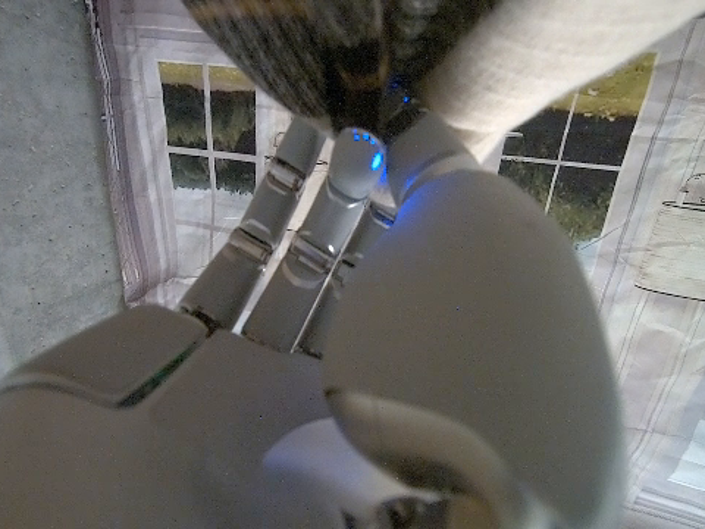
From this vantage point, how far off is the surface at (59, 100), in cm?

Somewhere near 55.4 cm.

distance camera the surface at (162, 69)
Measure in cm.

Depth: 53.8 cm.

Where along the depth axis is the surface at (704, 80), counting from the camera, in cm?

Its depth is about 41.4 cm.

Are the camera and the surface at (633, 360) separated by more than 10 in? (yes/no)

yes

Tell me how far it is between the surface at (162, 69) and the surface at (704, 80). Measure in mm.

749 mm or so.

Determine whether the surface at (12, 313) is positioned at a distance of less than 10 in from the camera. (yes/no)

no

